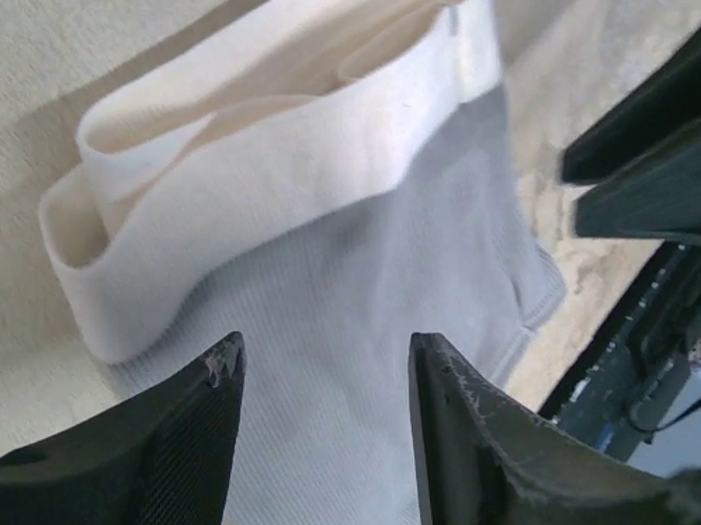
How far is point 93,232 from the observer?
0.462 ft

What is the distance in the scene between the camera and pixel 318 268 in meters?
0.189

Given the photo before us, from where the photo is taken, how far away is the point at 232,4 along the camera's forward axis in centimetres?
15.0

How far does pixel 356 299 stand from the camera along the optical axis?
0.663 feet

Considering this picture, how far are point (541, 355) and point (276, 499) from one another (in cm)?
16.0

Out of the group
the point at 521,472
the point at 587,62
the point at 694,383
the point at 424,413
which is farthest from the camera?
the point at 694,383

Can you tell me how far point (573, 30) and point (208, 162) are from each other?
173mm

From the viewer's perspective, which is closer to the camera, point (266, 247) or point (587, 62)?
point (266, 247)

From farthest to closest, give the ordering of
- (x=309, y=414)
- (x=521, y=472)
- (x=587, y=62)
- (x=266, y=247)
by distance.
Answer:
(x=587, y=62), (x=309, y=414), (x=266, y=247), (x=521, y=472)

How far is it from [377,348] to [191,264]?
0.090 m

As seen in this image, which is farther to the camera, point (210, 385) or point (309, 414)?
point (309, 414)

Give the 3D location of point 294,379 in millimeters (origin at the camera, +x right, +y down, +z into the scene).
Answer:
(-18, 38, 198)

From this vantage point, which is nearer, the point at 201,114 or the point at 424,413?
the point at 424,413

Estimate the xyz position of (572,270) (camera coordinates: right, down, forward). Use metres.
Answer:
(0.111, 0.004, 0.298)

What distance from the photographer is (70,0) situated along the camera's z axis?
12.9 cm

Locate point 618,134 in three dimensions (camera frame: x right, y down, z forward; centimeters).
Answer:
(7.9, -3.8, 17.3)

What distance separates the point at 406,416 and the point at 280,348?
0.074 m

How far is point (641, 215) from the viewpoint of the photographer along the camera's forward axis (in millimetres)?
161

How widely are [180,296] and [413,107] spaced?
0.259ft

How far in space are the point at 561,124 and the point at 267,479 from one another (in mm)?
183

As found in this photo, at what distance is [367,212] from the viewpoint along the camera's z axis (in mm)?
192

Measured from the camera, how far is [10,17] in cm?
12.4

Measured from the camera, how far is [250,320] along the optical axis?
0.179 meters
